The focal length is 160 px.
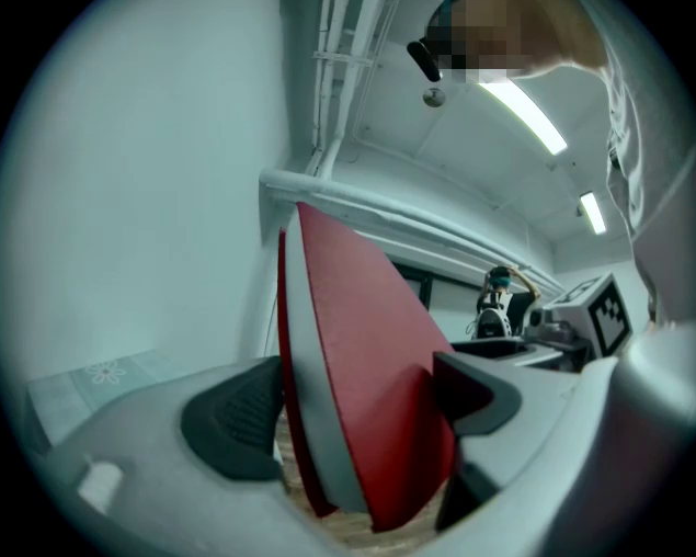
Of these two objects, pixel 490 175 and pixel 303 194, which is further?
pixel 490 175

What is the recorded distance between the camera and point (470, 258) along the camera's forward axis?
1987 millimetres

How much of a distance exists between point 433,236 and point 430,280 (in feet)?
2.435

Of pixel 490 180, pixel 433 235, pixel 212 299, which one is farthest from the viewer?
pixel 490 180

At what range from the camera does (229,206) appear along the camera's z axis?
0.938m

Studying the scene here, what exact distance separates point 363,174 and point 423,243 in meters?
1.076

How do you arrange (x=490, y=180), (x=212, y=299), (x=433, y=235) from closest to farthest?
(x=212, y=299)
(x=433, y=235)
(x=490, y=180)

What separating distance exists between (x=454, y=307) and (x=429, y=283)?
0.613 metres

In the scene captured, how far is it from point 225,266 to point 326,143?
63.48 inches

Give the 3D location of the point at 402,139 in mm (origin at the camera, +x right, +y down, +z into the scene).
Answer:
(695, -1810, 1693)

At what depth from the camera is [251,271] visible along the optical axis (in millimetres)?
1544

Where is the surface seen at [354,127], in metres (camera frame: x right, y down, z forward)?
(0.060, -1.775, 1.529)

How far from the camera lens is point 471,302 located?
7.333ft

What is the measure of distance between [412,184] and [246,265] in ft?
6.747

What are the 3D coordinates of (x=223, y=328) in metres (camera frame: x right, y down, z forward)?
(-1.035, 0.412, 1.156)

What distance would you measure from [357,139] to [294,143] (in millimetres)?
780

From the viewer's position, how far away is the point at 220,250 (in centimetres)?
97.6

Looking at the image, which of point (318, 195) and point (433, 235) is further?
point (433, 235)

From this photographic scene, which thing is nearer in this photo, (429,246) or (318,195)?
(318,195)

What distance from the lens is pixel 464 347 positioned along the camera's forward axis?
0.161 metres

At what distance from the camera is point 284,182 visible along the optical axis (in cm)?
121.3

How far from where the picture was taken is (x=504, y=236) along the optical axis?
1979mm

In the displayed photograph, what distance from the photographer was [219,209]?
0.851m
